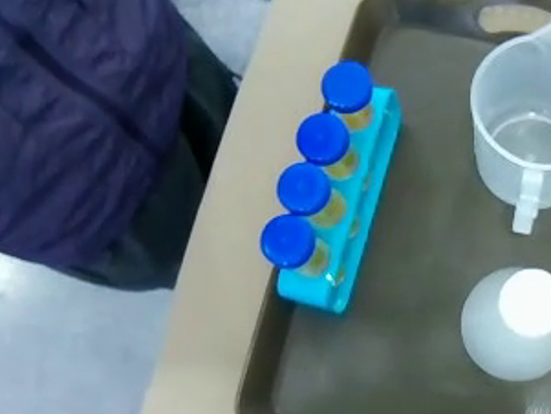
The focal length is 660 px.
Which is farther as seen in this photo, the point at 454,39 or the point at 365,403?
the point at 454,39

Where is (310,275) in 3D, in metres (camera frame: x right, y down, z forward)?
(0.024, 0.048, 0.466)

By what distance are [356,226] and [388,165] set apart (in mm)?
67

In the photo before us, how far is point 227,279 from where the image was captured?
551 mm

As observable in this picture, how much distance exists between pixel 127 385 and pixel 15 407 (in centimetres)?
36.2

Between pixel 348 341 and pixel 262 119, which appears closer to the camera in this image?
pixel 348 341

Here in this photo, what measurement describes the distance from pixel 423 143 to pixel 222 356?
0.782 ft

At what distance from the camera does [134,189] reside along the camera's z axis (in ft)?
2.198

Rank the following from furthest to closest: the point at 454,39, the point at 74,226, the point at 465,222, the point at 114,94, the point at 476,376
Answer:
the point at 74,226 → the point at 114,94 → the point at 454,39 → the point at 465,222 → the point at 476,376

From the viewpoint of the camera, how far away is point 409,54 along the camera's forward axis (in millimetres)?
554

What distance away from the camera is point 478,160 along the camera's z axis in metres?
0.473

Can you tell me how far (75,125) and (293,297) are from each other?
250 millimetres

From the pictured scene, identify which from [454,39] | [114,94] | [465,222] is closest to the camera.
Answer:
[465,222]

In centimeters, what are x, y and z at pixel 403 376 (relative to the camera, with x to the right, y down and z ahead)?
(9.6, 12.8, 48.5)

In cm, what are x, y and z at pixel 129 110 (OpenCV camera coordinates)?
(-13.8, -9.1, 61.1)

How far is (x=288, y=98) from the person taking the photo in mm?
579

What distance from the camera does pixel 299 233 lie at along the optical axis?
42.9 cm

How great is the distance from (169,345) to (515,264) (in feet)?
0.956

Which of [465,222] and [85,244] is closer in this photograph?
[465,222]

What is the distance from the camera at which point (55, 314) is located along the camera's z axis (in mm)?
1669

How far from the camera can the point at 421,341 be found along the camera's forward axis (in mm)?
488

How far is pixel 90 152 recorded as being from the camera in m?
0.590

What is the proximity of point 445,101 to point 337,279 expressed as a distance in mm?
177
